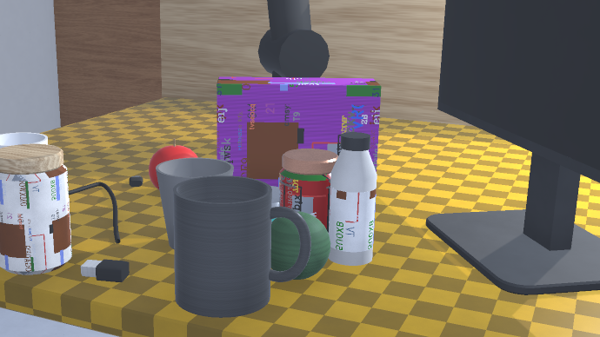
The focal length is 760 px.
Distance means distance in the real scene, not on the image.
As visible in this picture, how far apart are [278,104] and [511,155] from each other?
506 mm

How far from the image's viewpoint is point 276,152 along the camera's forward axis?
0.957m

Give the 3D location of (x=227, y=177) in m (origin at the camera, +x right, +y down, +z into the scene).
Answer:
(-0.069, 0.009, 0.718)

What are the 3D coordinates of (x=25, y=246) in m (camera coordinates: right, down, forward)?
(-0.265, 0.075, 0.724)

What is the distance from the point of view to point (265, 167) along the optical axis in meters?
0.961

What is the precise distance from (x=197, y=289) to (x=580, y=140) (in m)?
0.390

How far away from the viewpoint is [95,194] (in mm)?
1002

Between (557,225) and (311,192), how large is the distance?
262 millimetres

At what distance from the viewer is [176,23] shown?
1687 mm

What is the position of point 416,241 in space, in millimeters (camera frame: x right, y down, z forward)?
(131, 82, 865)

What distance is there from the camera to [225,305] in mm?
660

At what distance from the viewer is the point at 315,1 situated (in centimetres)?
155.8

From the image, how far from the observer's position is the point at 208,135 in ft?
4.481

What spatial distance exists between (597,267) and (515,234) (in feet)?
0.355

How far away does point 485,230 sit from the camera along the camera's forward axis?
876 millimetres

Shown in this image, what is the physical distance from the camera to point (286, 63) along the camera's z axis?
1.152 m

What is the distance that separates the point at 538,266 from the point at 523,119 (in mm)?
166
